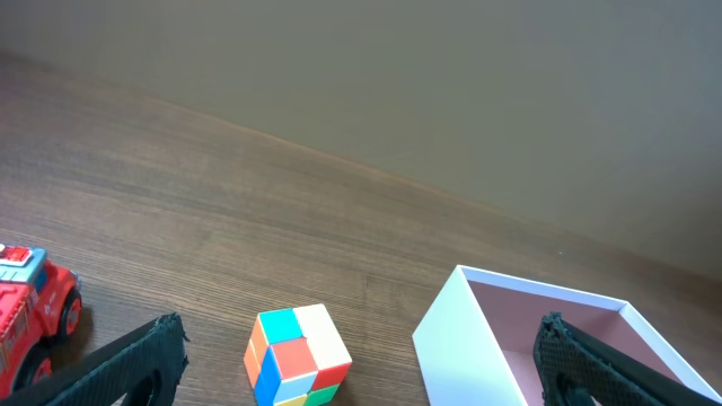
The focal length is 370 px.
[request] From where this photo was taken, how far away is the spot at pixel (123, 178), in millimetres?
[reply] 383
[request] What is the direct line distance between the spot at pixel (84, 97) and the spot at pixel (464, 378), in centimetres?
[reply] 57.8
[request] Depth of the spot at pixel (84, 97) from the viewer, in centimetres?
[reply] 49.6
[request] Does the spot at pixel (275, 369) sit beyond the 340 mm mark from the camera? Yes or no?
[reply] No
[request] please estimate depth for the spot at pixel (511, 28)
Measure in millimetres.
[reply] 529
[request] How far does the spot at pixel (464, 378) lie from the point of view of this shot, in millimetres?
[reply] 240
